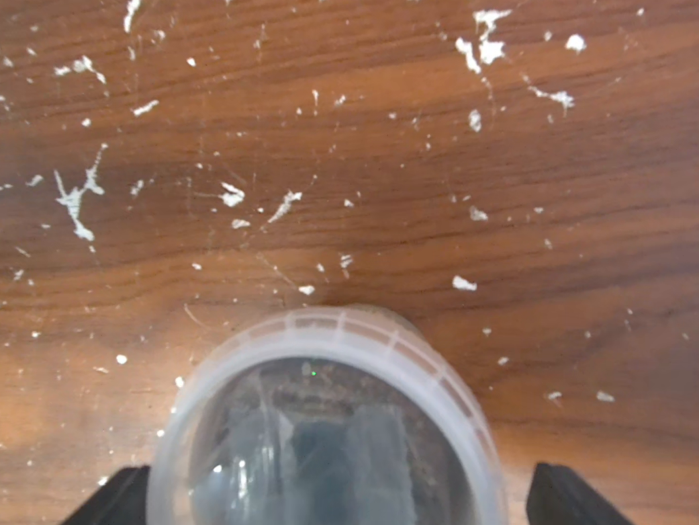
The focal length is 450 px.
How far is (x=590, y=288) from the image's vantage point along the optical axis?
142 millimetres

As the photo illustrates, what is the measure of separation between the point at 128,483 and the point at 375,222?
0.317ft

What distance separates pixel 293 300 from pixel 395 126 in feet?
0.210

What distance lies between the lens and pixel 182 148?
156 mm

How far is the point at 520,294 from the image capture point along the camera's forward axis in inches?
5.71

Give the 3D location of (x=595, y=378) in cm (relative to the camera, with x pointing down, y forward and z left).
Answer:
(3.3, 14.4, -7.5)

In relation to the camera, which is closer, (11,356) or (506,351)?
(506,351)

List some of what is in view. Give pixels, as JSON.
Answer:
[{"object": "seed container", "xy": [326, 384]}]

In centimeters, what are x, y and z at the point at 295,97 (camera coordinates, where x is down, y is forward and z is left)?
(-5.2, 15.0, 1.8)

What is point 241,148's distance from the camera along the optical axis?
154 millimetres

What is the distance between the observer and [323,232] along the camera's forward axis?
15.2cm

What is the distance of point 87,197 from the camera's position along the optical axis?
6.42 inches

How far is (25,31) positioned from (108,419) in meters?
0.141

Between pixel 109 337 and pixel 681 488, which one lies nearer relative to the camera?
pixel 681 488

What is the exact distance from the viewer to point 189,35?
0.153 m

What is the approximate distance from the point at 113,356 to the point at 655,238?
0.608 feet

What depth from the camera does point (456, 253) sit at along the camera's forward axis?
0.481 ft

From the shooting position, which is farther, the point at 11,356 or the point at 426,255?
the point at 11,356
